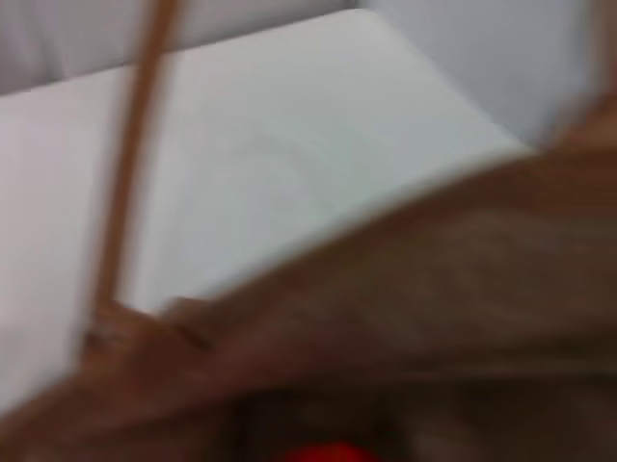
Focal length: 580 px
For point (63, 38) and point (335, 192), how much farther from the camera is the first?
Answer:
146 millimeters
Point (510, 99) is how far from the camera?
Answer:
559 millimeters
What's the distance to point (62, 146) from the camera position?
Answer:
589 millimeters
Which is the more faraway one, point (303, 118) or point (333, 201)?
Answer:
Point (303, 118)
